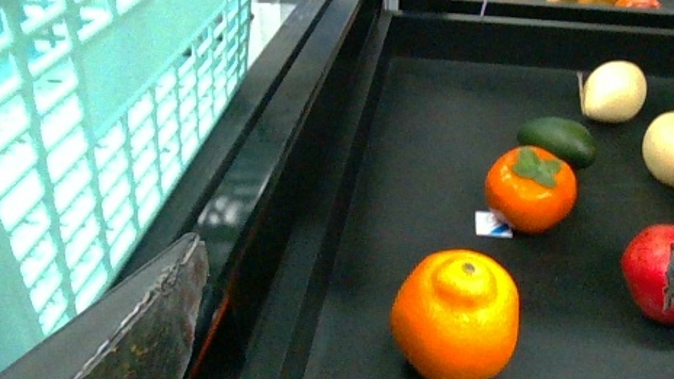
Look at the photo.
> How far past the fingertips, in the pointing direction, is the teal basket at (53,73)? I need it in centimetres. Answer in JSON.
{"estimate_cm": 11.7}
> How much lateral travel brings the tool tip in line with the teal basket at (53,73)? I need it in centimetres. Answer in JSON. Use signs: + is right.
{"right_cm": -13.0}
